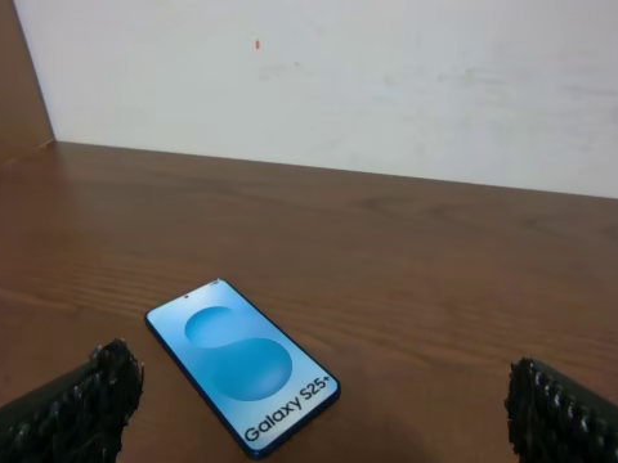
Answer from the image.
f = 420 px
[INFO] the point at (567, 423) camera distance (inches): 3.0
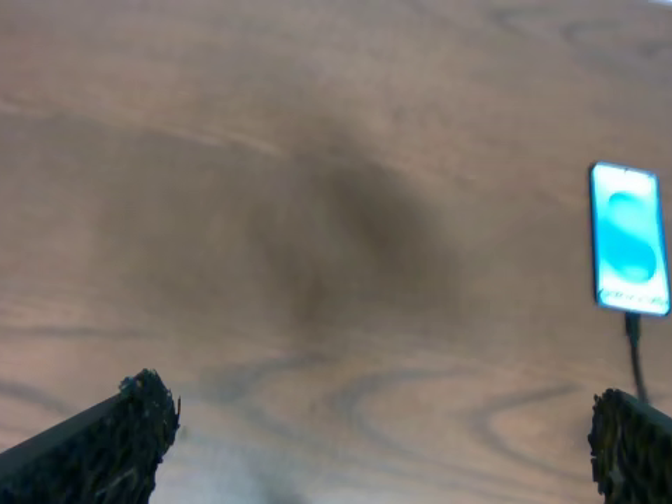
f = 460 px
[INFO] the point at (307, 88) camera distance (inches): 18.2
